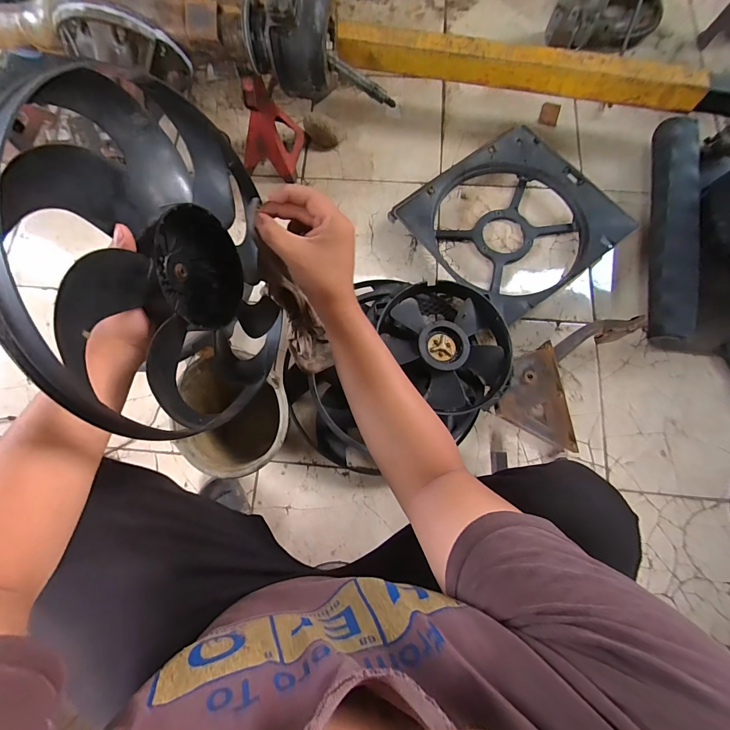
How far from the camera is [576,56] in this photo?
2.798 feet

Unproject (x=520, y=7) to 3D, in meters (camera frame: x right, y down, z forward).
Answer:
(0.471, -1.083, 1.062)

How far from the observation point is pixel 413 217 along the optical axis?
2.983ft

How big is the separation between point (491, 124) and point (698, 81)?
457 mm

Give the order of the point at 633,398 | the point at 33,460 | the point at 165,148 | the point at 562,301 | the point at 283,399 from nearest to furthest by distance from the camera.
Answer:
the point at 33,460 < the point at 165,148 < the point at 283,399 < the point at 633,398 < the point at 562,301

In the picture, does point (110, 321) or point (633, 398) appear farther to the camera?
point (633, 398)

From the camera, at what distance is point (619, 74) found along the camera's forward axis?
0.843 metres

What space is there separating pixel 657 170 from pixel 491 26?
2.169 feet

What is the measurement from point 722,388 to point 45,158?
3.708ft

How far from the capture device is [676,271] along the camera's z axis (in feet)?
2.518

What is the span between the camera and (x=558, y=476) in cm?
40.0

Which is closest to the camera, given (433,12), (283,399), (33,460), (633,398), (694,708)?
(694,708)

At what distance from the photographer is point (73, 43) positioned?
0.677 m

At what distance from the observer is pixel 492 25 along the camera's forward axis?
1064mm

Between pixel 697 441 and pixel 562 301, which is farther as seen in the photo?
pixel 562 301

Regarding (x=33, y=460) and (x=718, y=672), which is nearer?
(x=718, y=672)

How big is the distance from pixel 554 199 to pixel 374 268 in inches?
20.29

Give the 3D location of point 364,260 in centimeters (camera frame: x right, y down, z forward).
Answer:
(-0.1, -28.5, 95.7)

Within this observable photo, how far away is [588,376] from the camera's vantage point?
83.1cm

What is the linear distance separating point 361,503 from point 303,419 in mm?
240

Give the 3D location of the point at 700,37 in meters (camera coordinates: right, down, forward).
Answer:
(0.968, -0.945, 1.011)

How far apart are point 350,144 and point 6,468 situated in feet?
3.451

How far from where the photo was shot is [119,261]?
12.34 inches
